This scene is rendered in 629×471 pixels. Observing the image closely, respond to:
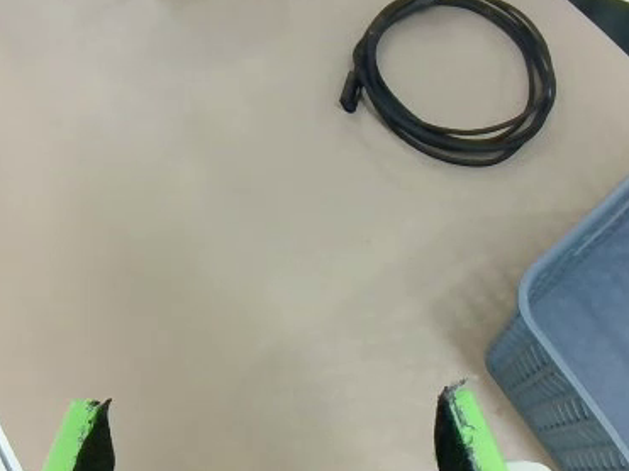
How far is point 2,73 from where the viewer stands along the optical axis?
0.510 m

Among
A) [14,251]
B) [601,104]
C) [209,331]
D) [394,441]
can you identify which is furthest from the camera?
[601,104]

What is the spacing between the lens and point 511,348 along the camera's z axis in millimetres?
324

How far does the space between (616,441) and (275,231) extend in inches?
10.60

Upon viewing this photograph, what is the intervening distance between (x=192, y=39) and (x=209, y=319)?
250 millimetres

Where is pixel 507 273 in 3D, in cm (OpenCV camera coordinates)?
(13.7, 2.7, 42.0)

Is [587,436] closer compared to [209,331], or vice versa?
[587,436]

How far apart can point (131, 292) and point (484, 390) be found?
0.836ft

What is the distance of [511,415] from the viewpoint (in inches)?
14.98

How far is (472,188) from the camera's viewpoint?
1.462ft

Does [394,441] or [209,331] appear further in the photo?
[209,331]

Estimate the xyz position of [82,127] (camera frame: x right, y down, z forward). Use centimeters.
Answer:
(-19.3, -9.0, 48.1)

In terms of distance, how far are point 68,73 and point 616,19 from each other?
0.520 metres

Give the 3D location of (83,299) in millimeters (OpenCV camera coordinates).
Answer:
(-168, 47, 424)

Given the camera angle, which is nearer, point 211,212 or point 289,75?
point 211,212

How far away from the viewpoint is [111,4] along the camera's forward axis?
53.4 cm

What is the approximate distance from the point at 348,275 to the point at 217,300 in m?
0.092

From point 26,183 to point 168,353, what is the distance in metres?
0.192

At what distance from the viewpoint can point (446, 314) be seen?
1.349ft

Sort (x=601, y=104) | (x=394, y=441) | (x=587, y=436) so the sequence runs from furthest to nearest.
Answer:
(x=601, y=104), (x=394, y=441), (x=587, y=436)

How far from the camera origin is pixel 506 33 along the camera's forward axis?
0.499 metres

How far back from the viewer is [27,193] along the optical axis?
1.509ft

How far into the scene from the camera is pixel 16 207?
455 mm
